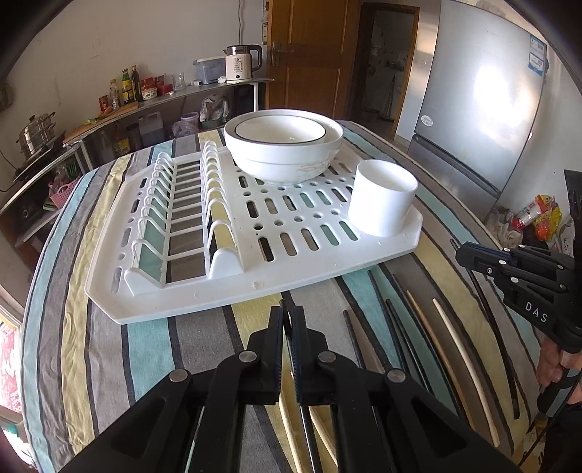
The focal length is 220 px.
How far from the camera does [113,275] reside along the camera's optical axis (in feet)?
0.587

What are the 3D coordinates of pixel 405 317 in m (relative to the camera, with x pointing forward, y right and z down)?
(0.180, 0.107, 0.058)

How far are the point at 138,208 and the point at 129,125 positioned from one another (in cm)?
129.6

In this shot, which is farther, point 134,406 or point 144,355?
point 144,355

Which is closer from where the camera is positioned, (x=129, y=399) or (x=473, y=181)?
(x=129, y=399)

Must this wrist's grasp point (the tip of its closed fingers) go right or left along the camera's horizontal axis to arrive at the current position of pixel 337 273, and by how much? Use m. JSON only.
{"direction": "right", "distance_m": 0.044}

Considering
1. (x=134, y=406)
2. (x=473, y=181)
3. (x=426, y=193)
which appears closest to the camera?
(x=134, y=406)

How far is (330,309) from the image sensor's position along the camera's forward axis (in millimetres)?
185

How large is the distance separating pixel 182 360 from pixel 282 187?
0.773 feet

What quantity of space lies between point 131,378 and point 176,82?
61.84 inches

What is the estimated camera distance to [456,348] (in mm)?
158

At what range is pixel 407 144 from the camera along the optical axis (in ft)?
7.645

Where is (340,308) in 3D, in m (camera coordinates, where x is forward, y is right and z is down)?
(0.186, 0.045, 0.047)

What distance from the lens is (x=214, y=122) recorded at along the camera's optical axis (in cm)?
128.6

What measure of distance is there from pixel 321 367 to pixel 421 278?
18.9 cm

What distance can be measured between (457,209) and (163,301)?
1.447ft

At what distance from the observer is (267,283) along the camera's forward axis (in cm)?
18.6

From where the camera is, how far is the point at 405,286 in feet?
0.666

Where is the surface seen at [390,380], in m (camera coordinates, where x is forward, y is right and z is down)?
(0.064, 0.036, 0.044)

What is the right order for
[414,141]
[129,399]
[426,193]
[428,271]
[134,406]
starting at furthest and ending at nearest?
[414,141], [426,193], [428,271], [129,399], [134,406]

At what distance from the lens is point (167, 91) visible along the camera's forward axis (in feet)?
3.085

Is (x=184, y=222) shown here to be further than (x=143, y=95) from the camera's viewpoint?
No

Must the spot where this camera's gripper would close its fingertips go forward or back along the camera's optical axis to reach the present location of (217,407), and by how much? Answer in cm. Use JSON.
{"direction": "back", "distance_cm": 7.7}

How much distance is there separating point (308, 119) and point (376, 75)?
3.596 metres

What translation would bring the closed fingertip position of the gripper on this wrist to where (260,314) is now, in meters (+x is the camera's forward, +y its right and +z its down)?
(0.049, -0.023, 0.015)

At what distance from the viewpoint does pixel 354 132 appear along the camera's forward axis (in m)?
0.473

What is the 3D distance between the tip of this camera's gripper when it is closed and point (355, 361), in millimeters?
77
